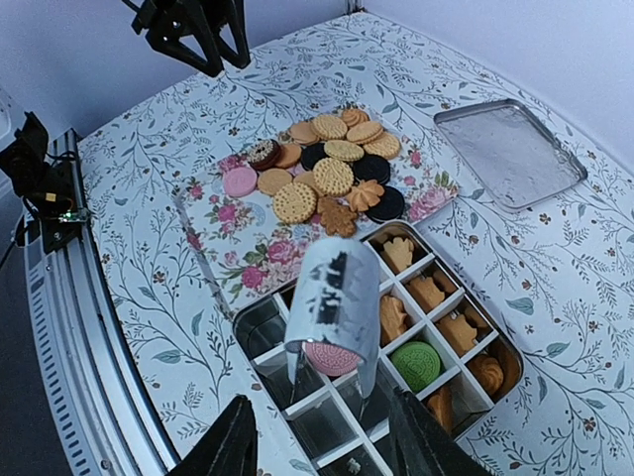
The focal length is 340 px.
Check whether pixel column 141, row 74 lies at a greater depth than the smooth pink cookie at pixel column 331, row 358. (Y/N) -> Y
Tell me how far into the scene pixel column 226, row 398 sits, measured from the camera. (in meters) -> 0.277
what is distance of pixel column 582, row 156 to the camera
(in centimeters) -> 40.1
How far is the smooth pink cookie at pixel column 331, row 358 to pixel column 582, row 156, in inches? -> 19.0
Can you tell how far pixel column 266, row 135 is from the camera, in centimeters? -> 45.7
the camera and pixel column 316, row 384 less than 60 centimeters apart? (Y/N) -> Y
